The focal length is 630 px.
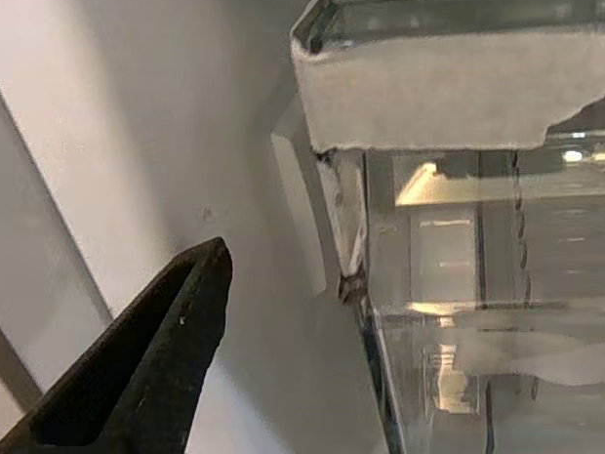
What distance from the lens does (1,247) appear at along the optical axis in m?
0.169

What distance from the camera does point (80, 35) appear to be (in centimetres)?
13.9

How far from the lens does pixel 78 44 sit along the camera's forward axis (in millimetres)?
139

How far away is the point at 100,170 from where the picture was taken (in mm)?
152

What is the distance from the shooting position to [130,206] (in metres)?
0.156

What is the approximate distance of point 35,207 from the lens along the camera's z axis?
0.534ft

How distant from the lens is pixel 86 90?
143 millimetres

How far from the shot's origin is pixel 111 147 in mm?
149

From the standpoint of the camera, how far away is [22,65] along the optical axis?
0.462ft
